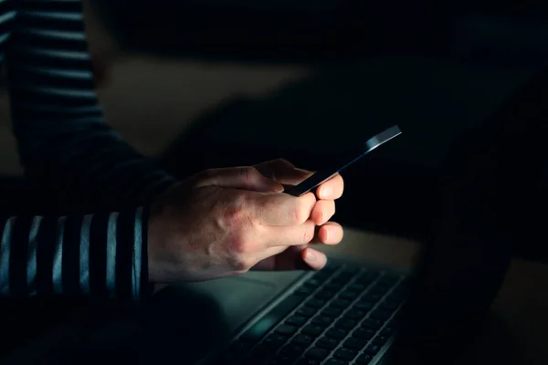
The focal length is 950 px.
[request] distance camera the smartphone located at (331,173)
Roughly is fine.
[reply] 75 centimeters.
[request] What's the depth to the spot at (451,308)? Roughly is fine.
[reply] 79 centimeters.
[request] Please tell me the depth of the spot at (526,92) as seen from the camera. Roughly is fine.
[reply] 82 centimeters.
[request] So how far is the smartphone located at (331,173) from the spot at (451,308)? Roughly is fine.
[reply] 16 centimeters.
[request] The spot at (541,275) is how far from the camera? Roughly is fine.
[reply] 94 centimeters.
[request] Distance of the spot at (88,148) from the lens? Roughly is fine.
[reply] 106 centimeters.
